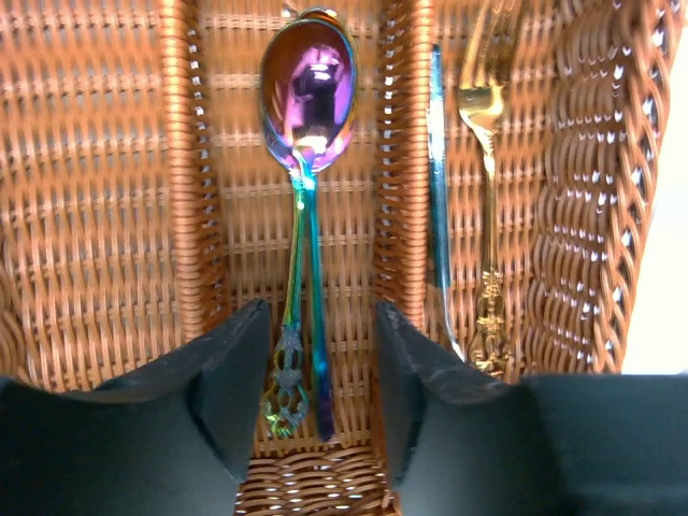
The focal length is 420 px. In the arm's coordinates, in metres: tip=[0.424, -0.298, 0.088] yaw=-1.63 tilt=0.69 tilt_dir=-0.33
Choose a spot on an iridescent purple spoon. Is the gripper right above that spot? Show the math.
Iridescent purple spoon: at (309, 65)
Where the gripper would land: (299, 268)
Error right in the picture ≈ 0.003 m
Error up in the picture ≈ 0.088 m
Picture right, in the arm's axes = (cos(yaw), sin(yaw)) = (cos(-1.63), sin(-1.63)) = (-0.059, -0.998)
Picture up, in the arm's axes = (-sin(yaw), cos(yaw)) = (0.998, -0.059)
Move = error right × picture right + error up × picture up = 0.003 × (-0.059, -0.998) + 0.088 × (0.998, -0.059) = (0.088, -0.008) m
Goal = tip + move = (0.424, -0.298) + (0.088, -0.008) = (0.512, -0.306) m
Length of the move = √(0.088² + (-0.008)²) = 0.088 m
Lined up (within 0.02 m)? 0.088 ≥ 0.02, so no
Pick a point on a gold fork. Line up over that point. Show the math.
Gold fork: at (486, 72)
Where the gripper would land: (299, 268)
Error right in the picture ≈ 0.093 m
Error up in the picture ≈ 0.094 m
Picture right, in the arm's axes = (cos(yaw), sin(yaw)) = (cos(-1.63), sin(-1.63)) = (-0.059, -0.998)
Picture up, in the arm's axes = (-sin(yaw), cos(yaw)) = (0.998, -0.059)
Move = error right × picture right + error up × picture up = 0.093 × (-0.059, -0.998) + 0.094 × (0.998, -0.059) = (0.088, -0.098) m
Goal = tip + move = (0.424, -0.298) + (0.088, -0.098) = (0.512, -0.396) m
Length of the move = √(0.088² + (-0.098)²) = 0.132 m
Already lined up (within 0.02 m)? 0.132 ≥ 0.02, so no
